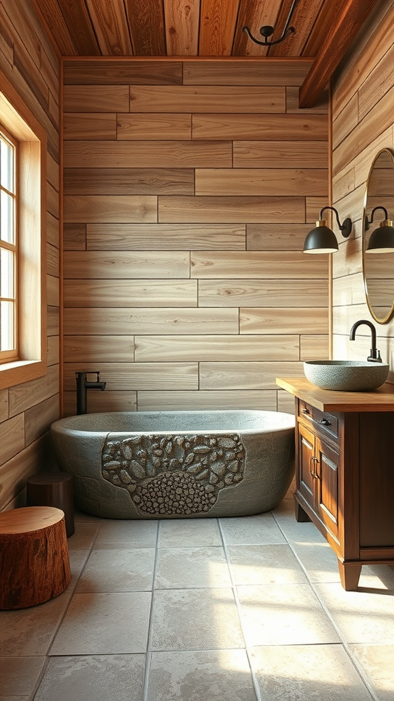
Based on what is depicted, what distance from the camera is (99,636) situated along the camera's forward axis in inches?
73.8

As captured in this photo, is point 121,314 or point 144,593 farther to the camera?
point 121,314

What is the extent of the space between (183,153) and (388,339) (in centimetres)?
194

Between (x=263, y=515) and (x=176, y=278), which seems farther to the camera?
(x=176, y=278)

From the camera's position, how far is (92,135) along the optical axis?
377 centimetres

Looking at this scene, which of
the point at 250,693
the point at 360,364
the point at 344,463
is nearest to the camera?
the point at 250,693

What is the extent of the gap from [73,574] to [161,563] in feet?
1.27

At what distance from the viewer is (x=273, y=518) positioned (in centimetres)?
306

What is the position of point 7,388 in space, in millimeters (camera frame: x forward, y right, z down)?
(2611, -890, 179)

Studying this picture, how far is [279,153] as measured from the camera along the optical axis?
3812 mm

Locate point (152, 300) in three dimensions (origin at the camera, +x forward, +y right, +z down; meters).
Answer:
(3.79, -0.31, -0.34)

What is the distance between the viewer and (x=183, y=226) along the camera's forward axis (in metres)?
3.79

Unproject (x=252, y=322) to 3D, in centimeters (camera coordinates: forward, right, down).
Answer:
(383, 38, -19)

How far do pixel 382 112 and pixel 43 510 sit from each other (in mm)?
2530

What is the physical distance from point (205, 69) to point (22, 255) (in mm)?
1833

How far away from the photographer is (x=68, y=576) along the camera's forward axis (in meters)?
2.27

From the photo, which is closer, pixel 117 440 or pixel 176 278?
pixel 117 440

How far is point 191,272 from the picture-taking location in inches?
149

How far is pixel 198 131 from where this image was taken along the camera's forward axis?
12.4 ft

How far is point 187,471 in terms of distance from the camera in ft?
9.70

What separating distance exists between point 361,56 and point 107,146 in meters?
1.69

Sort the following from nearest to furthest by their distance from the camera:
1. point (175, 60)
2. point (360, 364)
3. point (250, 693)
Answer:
point (250, 693) → point (360, 364) → point (175, 60)

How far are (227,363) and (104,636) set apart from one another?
2195mm
